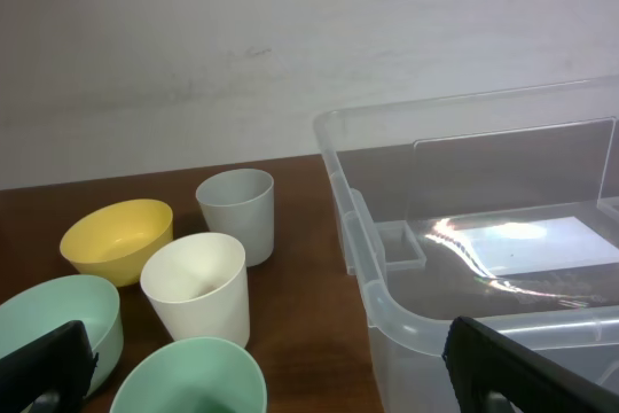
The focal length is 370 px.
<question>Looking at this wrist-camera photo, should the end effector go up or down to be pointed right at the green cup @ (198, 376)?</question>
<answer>down</answer>
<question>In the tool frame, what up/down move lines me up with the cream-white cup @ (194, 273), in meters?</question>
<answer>0.113 m down</answer>
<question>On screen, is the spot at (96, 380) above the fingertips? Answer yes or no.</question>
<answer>no</answer>
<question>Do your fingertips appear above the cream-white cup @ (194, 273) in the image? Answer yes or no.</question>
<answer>no</answer>
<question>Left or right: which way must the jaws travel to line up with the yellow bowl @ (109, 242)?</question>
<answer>left</answer>
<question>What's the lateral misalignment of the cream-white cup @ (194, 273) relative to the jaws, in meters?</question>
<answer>0.065 m to the left</answer>
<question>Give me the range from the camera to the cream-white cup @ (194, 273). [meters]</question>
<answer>roughly 0.309 m</answer>
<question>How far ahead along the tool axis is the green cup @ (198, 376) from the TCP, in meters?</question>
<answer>roughly 0.079 m</answer>
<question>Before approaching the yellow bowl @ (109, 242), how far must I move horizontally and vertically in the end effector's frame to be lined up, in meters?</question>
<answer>0.196 m to the left, 0.161 m down</answer>
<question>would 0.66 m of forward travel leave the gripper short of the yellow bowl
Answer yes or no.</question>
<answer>no</answer>
